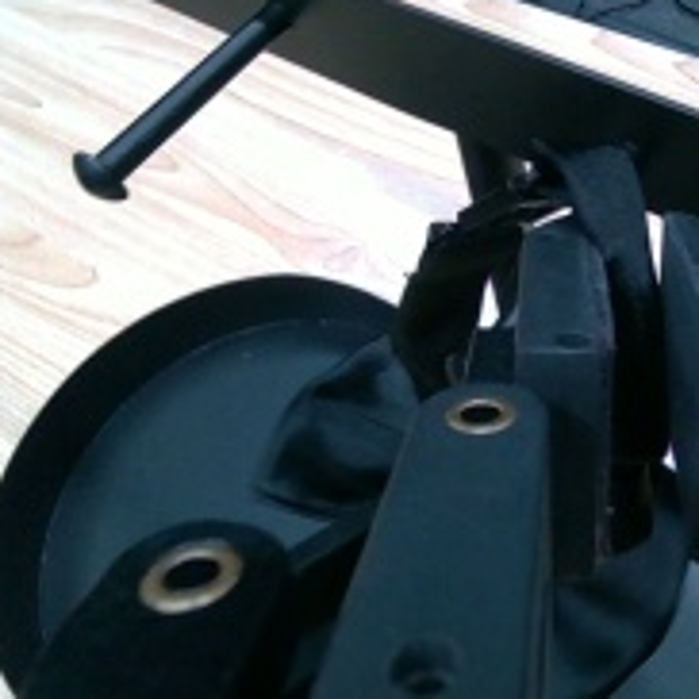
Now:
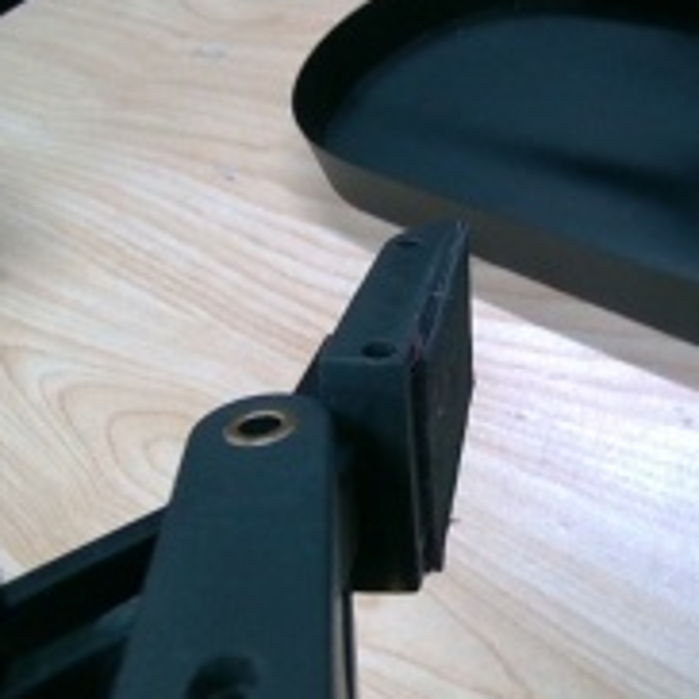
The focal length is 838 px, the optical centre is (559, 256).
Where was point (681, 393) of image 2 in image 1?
out of view
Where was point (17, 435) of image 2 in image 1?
out of view
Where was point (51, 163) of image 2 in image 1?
out of view
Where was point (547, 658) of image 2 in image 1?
out of view
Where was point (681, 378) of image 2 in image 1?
out of view
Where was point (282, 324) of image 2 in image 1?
out of view
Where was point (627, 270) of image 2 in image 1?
out of view
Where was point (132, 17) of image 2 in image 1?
out of view
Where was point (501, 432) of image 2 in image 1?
out of view
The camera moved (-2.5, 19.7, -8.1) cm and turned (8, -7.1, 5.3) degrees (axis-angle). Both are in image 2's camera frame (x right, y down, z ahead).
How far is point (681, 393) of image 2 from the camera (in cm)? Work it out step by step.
Same point in image 1: out of view, so can't triangulate
Depth ≈ 23.2 cm
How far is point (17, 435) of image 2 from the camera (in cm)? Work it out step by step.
Same point in image 1: out of view, so can't triangulate
Depth ≈ 27.8 cm
